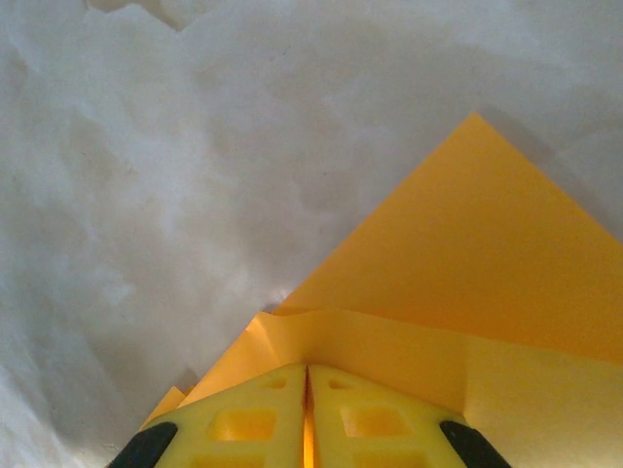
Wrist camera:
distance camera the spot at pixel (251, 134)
3.5 inches

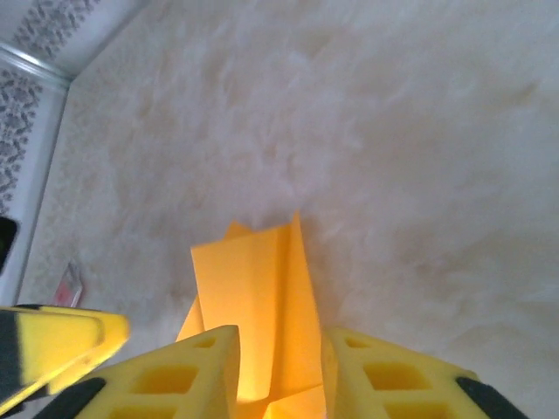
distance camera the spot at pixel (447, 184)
6.6 inches

